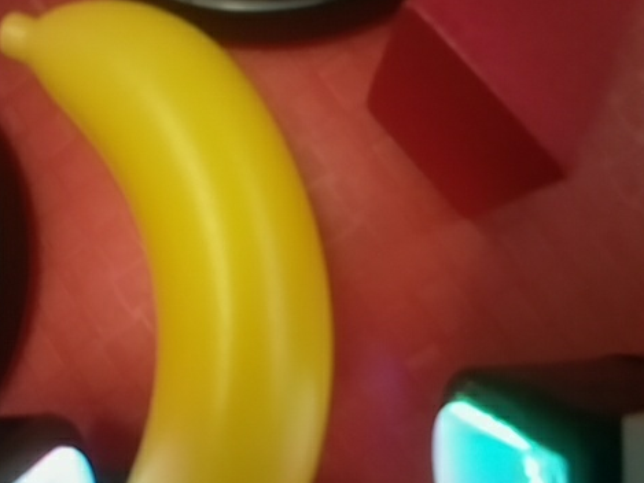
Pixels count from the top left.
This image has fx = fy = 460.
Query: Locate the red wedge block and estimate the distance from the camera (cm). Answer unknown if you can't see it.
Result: (474, 110), 6 cm
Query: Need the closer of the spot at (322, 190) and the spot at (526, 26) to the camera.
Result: The spot at (526, 26).
